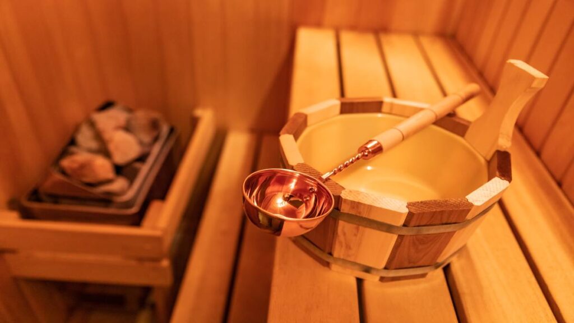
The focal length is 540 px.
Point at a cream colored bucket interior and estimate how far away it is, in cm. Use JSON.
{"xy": [397, 165], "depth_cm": 72.2}
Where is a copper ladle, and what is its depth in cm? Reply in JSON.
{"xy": [310, 193], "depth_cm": 55.0}
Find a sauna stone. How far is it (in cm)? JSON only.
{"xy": [88, 167], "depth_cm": 99.9}
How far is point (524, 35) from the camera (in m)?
0.834
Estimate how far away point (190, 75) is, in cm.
121.0
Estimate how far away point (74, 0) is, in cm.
103.5
